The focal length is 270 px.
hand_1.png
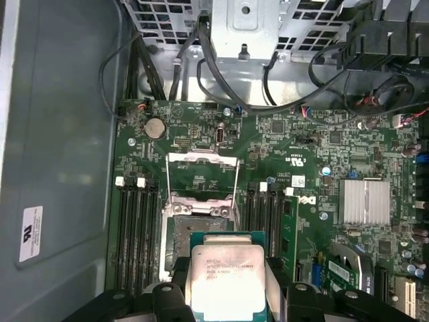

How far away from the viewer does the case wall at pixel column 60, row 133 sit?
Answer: 0.177 m
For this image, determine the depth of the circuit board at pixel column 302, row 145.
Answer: 0.266 m
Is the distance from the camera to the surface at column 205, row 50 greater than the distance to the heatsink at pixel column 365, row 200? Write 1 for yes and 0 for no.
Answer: 0
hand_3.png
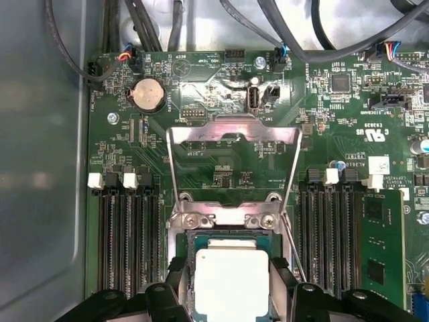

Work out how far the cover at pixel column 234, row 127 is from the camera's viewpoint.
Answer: 0.167 m
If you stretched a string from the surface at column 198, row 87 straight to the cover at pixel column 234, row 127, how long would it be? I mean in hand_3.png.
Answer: 0.035 m
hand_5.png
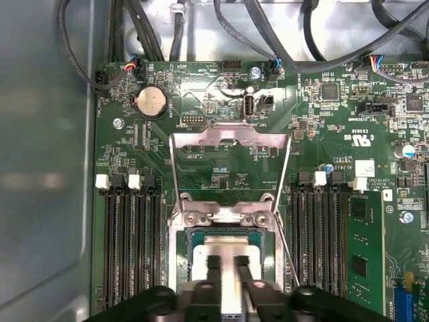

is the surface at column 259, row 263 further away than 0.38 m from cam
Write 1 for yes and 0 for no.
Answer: 0
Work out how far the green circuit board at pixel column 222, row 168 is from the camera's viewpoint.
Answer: 0.181 m
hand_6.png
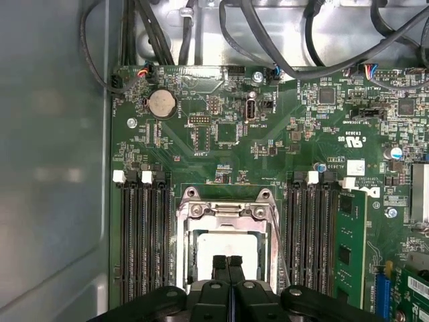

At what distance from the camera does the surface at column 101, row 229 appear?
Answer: 0.196 m
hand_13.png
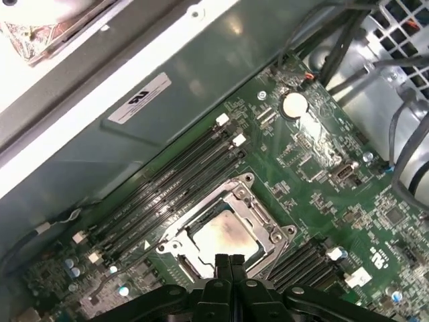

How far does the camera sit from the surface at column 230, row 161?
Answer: 0.218 m
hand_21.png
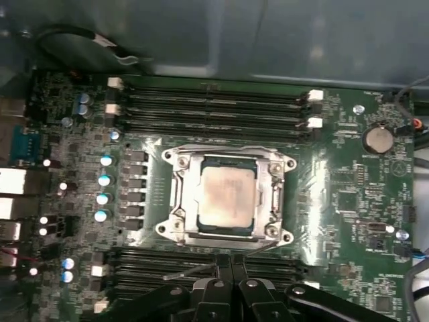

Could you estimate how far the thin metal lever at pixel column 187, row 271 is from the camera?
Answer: 0.193 m
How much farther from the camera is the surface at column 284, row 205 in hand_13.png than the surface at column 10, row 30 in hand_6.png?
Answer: 0.112 m
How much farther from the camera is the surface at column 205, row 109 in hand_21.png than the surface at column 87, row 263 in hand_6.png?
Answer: 0.029 m
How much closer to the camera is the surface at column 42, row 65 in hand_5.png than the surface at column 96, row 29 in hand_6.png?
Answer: 0.048 m
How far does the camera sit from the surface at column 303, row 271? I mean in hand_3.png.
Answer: 0.161 m
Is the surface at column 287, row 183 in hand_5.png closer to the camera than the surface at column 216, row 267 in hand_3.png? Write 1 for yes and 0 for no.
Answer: 0
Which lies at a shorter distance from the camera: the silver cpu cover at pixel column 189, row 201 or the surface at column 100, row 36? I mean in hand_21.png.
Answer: the surface at column 100, row 36
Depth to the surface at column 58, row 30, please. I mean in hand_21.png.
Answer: 0.152 m
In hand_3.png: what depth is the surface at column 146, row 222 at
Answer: 0.164 m
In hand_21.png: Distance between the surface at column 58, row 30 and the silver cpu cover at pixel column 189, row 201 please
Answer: 0.135 m
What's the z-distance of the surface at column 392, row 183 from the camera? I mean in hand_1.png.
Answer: 0.262 m
